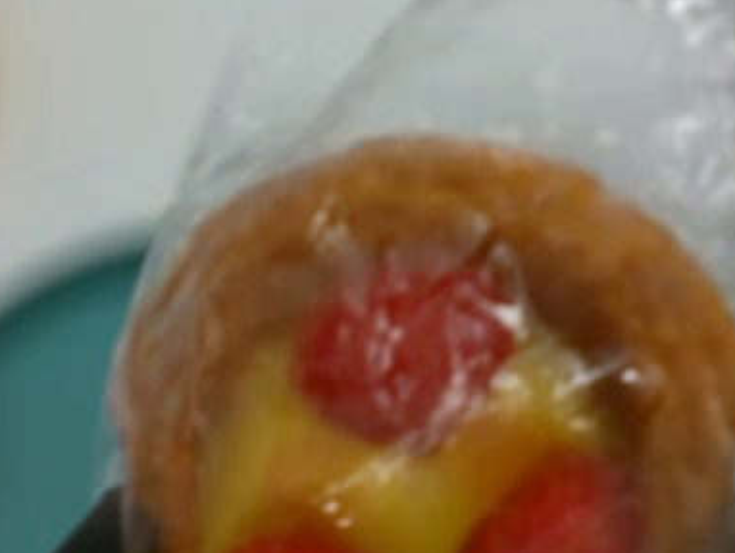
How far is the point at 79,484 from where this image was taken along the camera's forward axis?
37.0 centimetres

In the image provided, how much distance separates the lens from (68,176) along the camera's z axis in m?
0.416

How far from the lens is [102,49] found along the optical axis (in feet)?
1.435

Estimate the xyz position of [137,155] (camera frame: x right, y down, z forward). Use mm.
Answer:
(-82, -43, 418)

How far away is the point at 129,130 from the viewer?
423mm

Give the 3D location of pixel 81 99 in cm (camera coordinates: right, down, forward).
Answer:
(-10.5, -6.5, 42.9)

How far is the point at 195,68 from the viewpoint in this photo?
0.433 meters

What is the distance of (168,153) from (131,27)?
0.189 ft

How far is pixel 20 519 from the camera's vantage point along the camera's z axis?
0.367m

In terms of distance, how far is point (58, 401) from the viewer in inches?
14.97

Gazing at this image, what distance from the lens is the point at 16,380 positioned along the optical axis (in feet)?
1.258

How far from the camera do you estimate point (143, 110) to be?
0.426 meters

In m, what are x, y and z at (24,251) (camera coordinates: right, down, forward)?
(-0.118, -0.009, 0.404)
